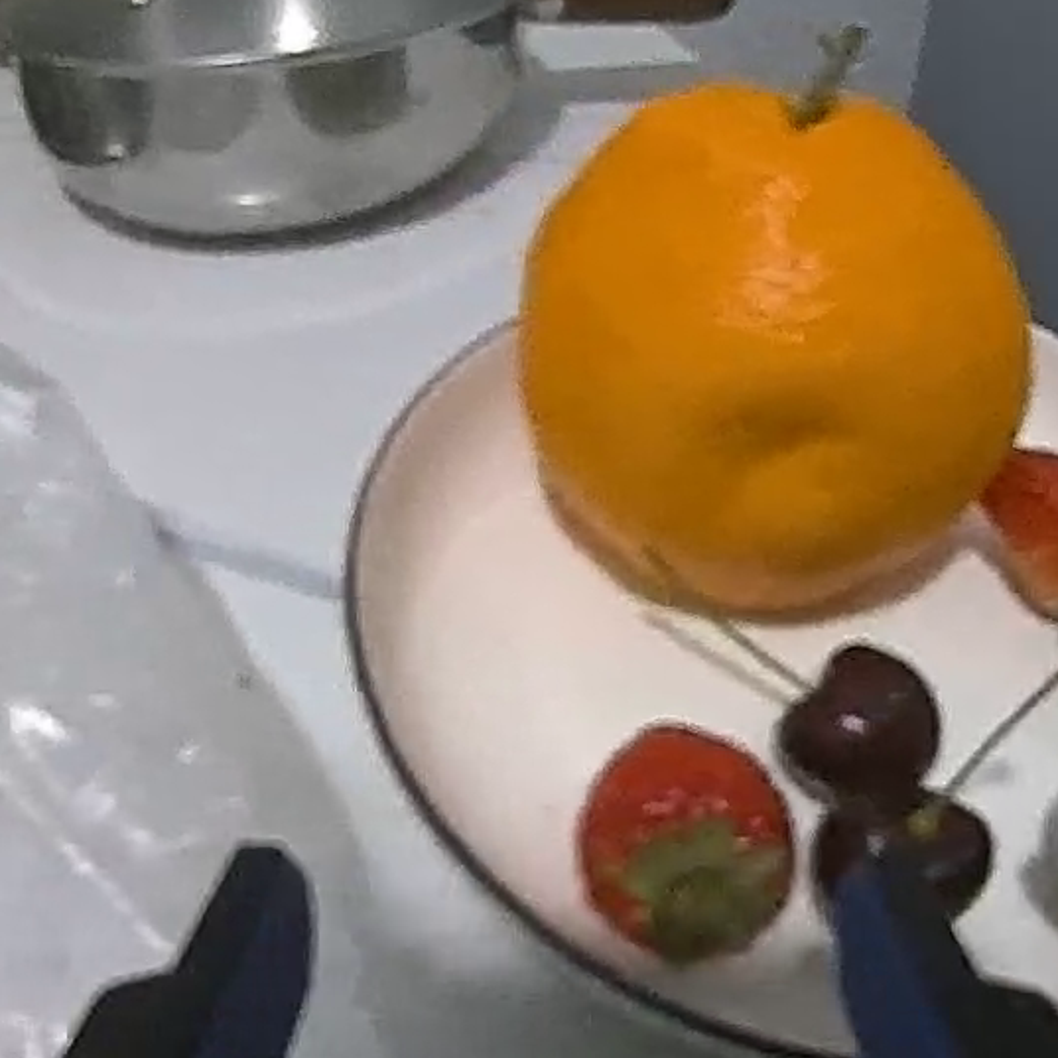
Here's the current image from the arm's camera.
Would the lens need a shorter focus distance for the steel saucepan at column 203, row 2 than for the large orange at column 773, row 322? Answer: no
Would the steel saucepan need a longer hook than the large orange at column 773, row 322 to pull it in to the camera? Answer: yes
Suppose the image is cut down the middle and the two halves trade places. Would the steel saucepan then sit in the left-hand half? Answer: no
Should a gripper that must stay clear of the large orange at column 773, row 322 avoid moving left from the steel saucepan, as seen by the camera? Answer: no
